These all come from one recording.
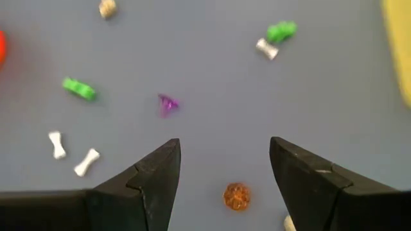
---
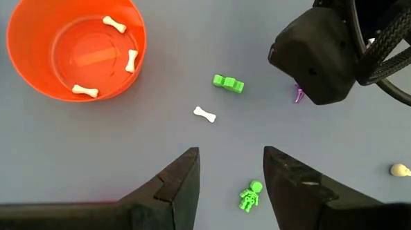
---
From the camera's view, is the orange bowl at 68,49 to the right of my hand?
nope
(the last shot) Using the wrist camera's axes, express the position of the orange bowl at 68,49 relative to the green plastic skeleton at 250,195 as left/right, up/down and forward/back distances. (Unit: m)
left: 0.195 metres, up: 0.158 metres and back: 0.005 metres
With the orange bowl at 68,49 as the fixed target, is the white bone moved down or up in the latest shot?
up
